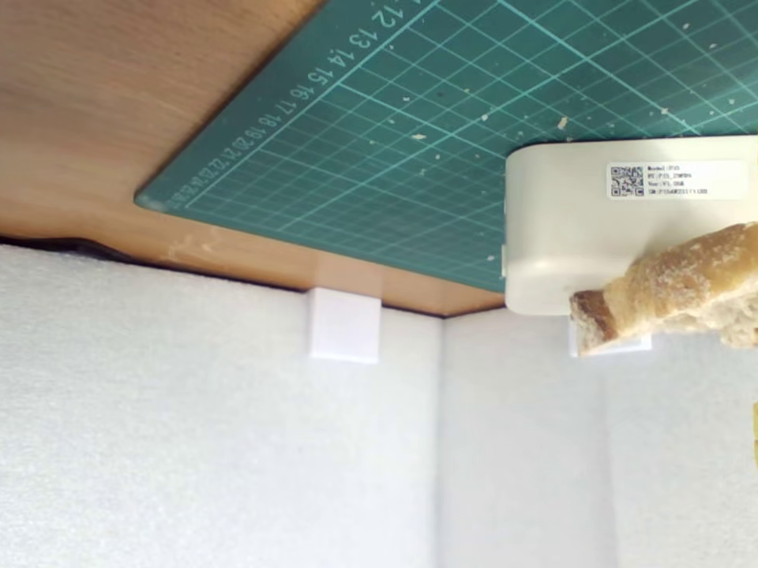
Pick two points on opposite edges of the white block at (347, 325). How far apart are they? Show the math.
Real size: about 7.3 cm
Endpoints: (309, 323), (380, 327)
Apparent size = sqrt((380 - 309)^2 + (327 - 323)^2) = 71 px
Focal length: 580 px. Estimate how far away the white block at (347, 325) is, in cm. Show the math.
Distance = focal length * real size / apparent size = 580 * 7.3 / 71 = 59.6 cm
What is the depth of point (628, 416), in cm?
47.3
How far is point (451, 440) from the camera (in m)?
0.61
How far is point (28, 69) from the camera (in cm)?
23.4
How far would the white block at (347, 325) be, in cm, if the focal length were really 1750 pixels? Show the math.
Distance = focal length * real size / apparent size = 1750 * 7.3 / 71 = 179.9 cm
